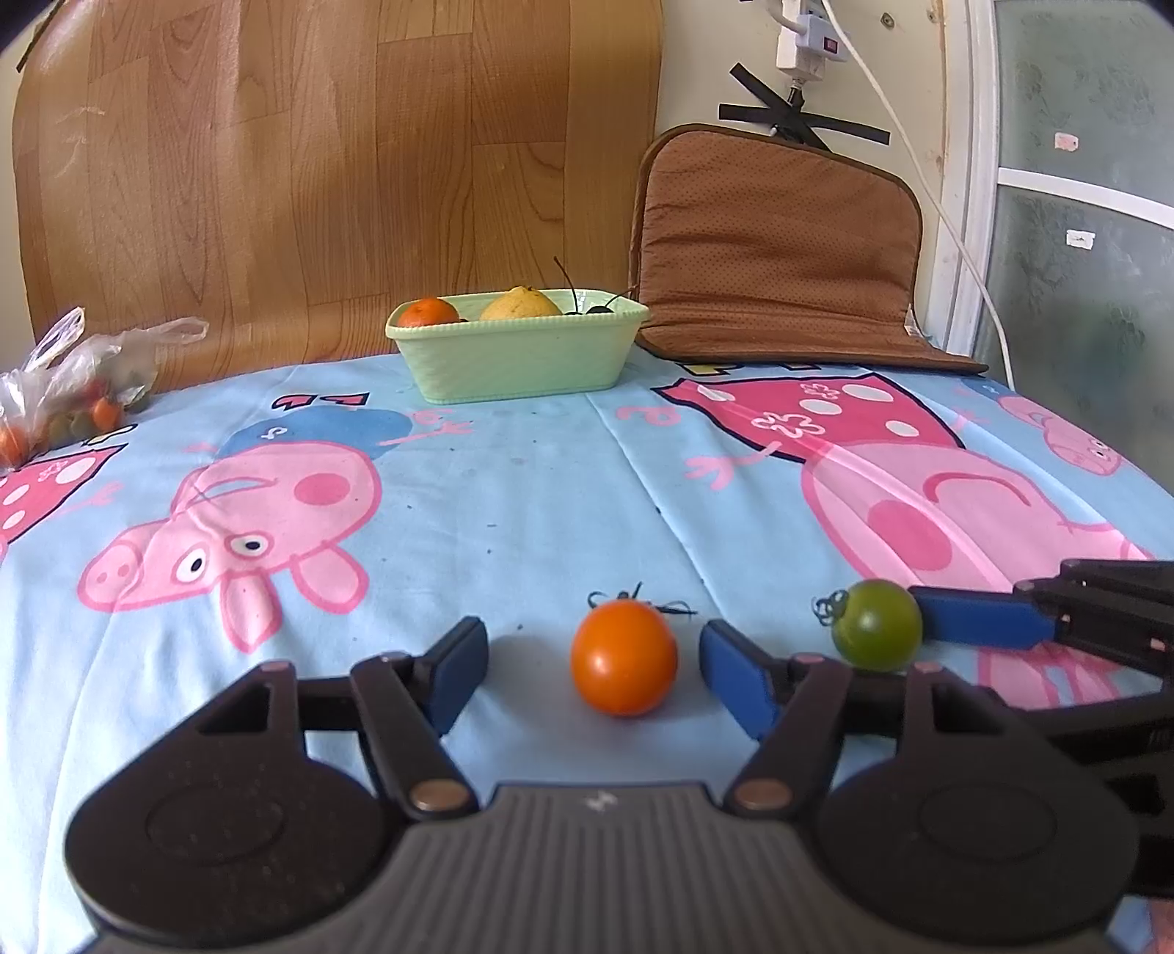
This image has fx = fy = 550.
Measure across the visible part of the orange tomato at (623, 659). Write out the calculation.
Real size ≈ 3.2 cm
Endpoints: (606, 714), (643, 600)
Apparent size = √((643 - 606)² + (714 - 600)²) = 120 px
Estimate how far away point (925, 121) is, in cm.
47.4
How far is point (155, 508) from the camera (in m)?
0.22
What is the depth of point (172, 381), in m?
0.41
